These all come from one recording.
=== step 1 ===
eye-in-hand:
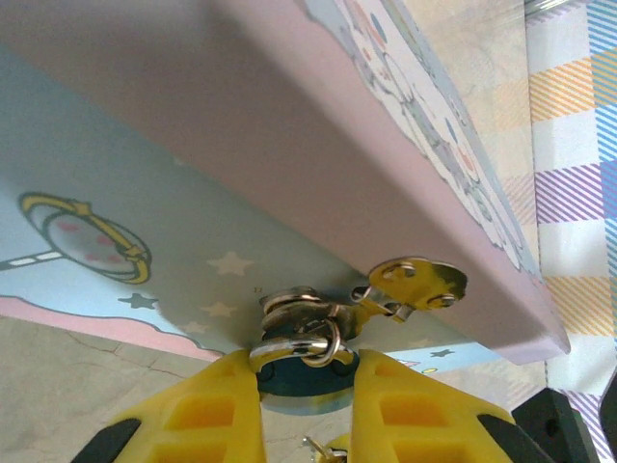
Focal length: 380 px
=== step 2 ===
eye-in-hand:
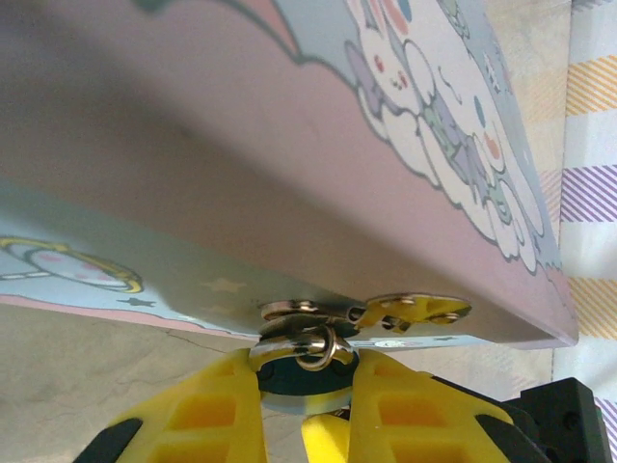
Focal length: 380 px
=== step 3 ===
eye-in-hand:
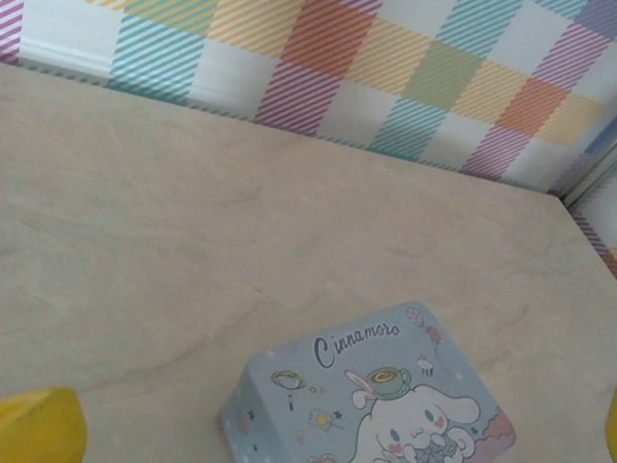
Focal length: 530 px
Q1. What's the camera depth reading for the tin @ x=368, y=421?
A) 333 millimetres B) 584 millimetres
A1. A

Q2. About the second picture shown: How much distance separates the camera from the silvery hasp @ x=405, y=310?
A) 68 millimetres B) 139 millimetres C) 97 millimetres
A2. A

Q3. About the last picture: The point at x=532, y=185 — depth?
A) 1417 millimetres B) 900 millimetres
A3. B

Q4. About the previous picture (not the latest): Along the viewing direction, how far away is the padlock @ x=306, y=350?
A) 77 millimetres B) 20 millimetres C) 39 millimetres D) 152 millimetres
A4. A

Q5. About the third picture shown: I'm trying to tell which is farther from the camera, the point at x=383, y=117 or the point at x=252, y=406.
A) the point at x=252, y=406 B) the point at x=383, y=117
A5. B

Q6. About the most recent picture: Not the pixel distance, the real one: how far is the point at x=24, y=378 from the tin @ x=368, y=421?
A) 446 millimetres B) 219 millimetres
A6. B

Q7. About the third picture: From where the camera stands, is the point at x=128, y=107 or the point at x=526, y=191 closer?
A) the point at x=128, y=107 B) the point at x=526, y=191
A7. A

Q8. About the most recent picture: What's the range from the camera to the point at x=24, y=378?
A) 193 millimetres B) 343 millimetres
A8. B

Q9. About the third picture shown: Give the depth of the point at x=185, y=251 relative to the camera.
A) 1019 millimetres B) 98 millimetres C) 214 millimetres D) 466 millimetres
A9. D

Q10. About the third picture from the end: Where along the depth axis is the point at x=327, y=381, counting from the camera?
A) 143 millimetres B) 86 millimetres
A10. B

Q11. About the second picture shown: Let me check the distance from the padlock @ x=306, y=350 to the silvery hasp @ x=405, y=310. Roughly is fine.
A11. 22 millimetres

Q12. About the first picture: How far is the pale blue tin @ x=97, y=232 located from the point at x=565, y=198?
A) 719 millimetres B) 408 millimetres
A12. A

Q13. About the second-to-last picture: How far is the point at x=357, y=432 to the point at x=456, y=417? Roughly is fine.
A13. 17 millimetres

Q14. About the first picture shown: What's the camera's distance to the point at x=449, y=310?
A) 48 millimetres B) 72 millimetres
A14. B

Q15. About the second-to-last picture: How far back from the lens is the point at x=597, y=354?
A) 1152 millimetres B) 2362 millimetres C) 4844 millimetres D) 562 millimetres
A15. D

